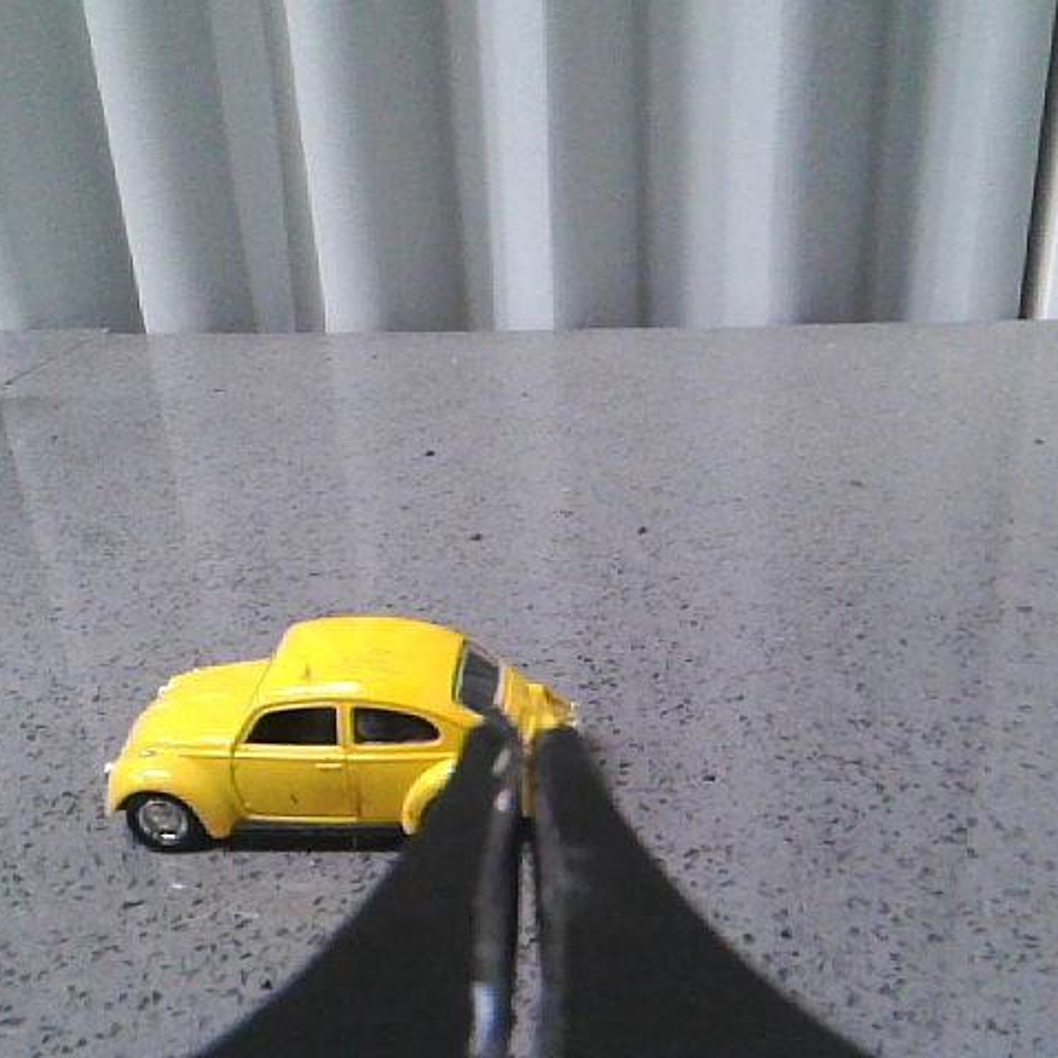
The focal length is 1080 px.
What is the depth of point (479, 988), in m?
0.07
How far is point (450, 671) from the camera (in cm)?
24.3
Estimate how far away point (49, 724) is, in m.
0.30
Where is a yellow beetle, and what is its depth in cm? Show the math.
Pixel: (333, 731)
Edge pixels: (124, 744), (571, 708)
Apparent size = sqrt((571 - 124)^2 + (744 - 708)^2) = 448 px
True size: about 10.4 cm
Depth = focal length * true size / apparent size = 1080 * 10.4 / 448 = 25.1 cm
